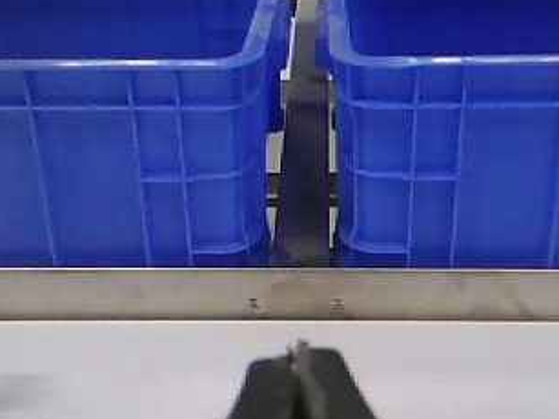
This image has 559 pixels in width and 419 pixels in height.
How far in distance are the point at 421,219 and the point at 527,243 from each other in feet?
0.233

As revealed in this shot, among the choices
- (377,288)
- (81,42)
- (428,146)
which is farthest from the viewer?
(81,42)

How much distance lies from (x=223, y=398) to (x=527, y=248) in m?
0.221

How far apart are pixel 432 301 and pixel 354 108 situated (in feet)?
0.468

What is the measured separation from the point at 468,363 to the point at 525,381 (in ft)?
0.117

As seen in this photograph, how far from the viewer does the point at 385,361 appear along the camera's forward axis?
54.8cm

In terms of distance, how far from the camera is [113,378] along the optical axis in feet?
1.771

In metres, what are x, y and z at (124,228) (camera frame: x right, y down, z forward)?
(-0.103, 0.013, 0.596)

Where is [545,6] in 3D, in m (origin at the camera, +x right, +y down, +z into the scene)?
(0.241, -0.184, 0.810)

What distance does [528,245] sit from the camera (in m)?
0.585

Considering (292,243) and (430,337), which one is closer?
(430,337)

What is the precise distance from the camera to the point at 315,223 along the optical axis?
0.643 m

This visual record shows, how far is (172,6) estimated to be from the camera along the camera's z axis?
2.707 feet

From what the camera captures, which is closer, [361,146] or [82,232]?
[361,146]

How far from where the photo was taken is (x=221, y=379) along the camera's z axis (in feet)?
1.755

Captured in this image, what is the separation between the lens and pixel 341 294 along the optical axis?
595 millimetres

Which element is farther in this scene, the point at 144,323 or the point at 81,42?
the point at 81,42

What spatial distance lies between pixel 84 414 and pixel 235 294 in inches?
5.37

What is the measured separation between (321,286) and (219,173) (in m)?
0.102

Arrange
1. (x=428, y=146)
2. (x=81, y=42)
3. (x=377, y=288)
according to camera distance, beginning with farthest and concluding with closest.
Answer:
(x=81, y=42), (x=377, y=288), (x=428, y=146)

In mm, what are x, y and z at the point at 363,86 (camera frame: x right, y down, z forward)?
(50, -74, 535)

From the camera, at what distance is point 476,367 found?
21.28 inches

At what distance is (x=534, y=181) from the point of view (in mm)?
561
